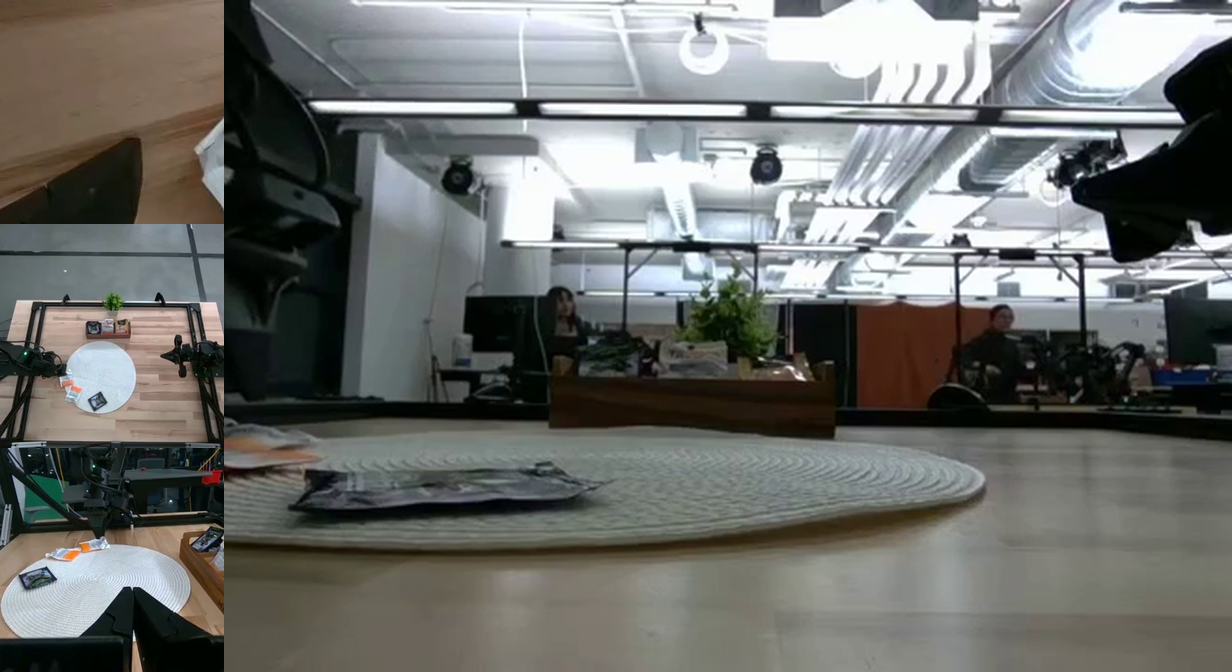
Is the point at (44, 72) farther from the camera than the point at (174, 217)?
Nope

What depth does the camera see the point at (41, 46) at, in inches? Roughly is fine. Reply in plain English.
About 4 in from the camera.

I'd like the distance from the camera to the point at (122, 44). Use inches. Roughly is fine. Reply in plain English.
About 4 in.

